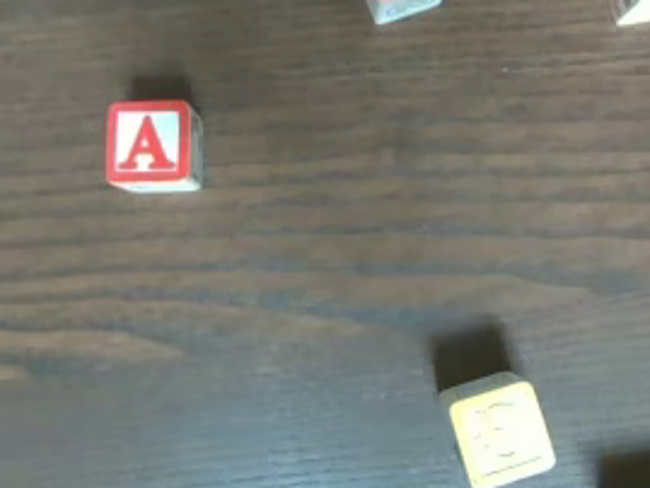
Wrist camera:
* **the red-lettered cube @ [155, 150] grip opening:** 0.03 metres.
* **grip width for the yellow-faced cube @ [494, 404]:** 0.03 metres.
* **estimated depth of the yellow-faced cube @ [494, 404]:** 0.27 metres.
